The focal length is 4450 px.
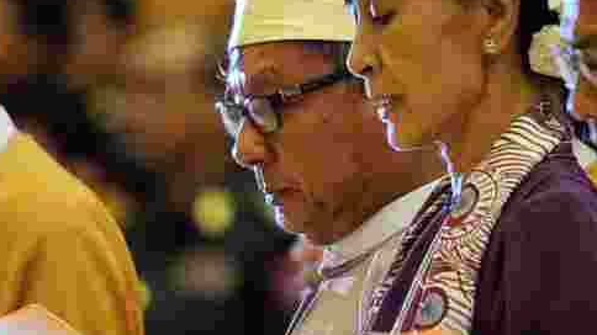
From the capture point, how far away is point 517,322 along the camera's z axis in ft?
16.4

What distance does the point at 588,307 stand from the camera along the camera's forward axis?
5017 mm

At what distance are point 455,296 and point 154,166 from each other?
8.73 meters

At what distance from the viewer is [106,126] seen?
13.9m

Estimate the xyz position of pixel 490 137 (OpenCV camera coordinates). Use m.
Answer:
(0.23, -0.04, 5.44)

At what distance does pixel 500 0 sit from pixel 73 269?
137 cm

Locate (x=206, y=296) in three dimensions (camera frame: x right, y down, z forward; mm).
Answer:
(-236, 331, 11426)

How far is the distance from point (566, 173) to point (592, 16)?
1.52ft

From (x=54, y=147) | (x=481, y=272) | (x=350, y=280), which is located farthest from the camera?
(x=54, y=147)

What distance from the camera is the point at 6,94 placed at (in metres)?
13.8

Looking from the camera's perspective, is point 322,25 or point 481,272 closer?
point 481,272

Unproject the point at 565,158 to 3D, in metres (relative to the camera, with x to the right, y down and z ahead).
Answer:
(0.32, -0.01, 5.31)

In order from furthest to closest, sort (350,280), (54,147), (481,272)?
(54,147) → (350,280) → (481,272)

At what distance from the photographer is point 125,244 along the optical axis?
6.81 metres

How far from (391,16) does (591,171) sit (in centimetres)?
178

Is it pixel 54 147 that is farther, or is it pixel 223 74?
pixel 54 147

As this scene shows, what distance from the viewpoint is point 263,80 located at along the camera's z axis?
630cm

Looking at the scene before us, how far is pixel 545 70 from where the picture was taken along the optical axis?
5481 mm

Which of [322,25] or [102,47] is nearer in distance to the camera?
[322,25]

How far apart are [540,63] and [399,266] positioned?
315mm

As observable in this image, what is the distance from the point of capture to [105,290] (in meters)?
6.62

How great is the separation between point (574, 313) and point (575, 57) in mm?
325

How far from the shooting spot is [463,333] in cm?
513
